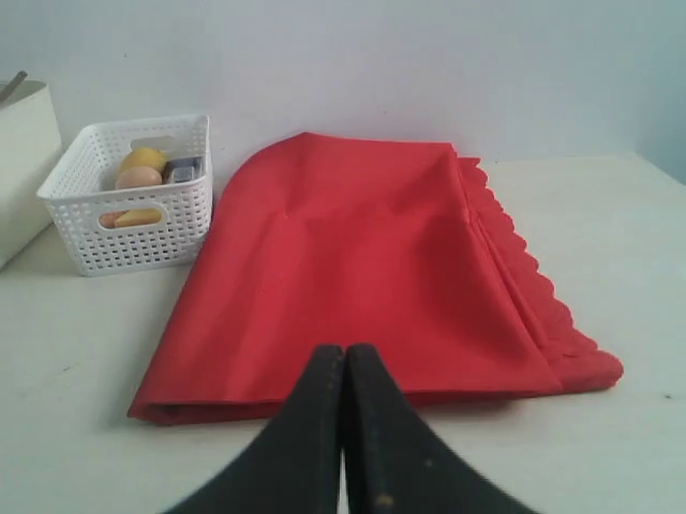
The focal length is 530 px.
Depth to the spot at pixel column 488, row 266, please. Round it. 44 centimetres.
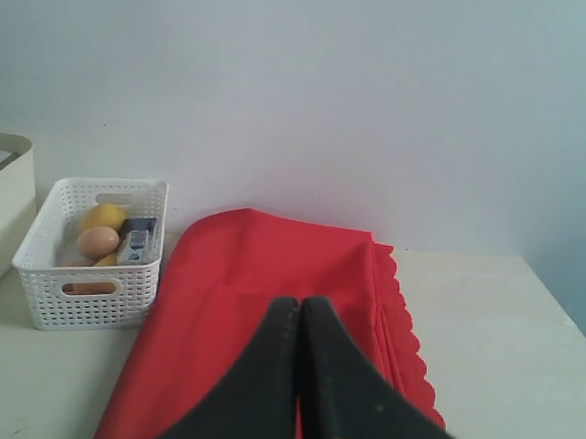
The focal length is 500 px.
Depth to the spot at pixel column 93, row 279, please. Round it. 53 centimetres.
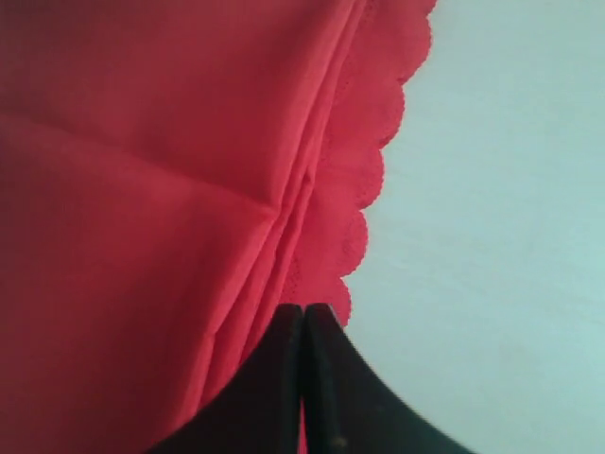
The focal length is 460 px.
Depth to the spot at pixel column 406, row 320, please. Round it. 24 centimetres.
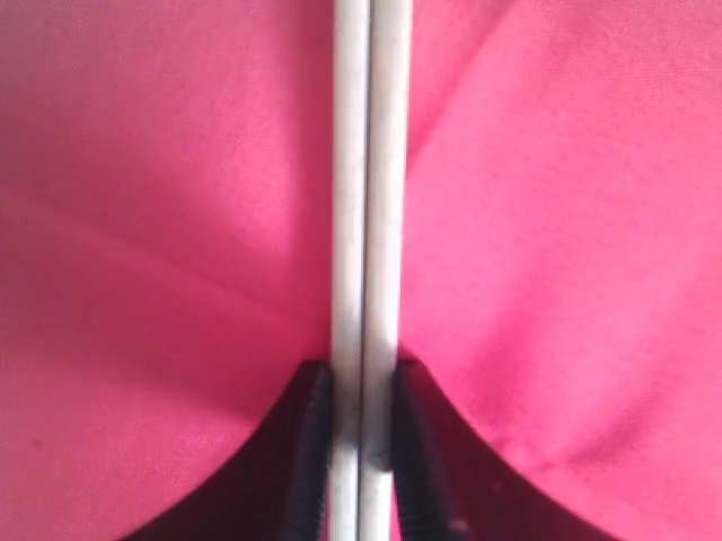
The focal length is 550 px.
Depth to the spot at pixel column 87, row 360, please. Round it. 12 centimetres.
